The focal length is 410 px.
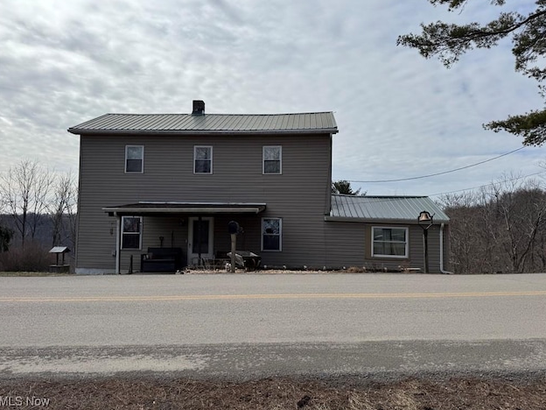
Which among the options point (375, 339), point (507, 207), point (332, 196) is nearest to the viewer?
point (375, 339)

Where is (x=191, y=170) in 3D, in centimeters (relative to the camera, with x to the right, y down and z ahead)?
(-362, -153, 1839)

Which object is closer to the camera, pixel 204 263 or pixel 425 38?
pixel 425 38

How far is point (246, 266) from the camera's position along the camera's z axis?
15.1 metres

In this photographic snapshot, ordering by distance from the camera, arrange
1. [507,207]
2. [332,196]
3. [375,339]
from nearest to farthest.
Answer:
[375,339] < [332,196] < [507,207]

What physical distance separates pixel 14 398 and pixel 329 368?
299 centimetres

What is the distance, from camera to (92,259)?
1825 cm

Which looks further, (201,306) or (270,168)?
(270,168)

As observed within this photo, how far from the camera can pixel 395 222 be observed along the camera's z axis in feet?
58.7

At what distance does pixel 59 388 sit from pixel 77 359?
764mm

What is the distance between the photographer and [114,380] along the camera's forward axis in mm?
4092

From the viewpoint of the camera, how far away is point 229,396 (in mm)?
3774

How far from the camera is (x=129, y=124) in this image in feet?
62.4

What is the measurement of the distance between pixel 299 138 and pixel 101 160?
29.0ft

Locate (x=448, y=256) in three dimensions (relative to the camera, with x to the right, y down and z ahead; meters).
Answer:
(7.74, 2.26, 18.27)

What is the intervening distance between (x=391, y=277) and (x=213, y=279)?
17.2 ft

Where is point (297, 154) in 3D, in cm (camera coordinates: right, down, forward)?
(105, -221, 1817)

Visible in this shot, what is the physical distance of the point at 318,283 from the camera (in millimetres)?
10697

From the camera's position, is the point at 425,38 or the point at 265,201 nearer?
the point at 425,38

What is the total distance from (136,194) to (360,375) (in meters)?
15.9

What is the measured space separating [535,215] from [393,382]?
106 feet

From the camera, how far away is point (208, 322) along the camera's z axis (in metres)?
6.25

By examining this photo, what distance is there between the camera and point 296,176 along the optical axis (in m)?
18.1
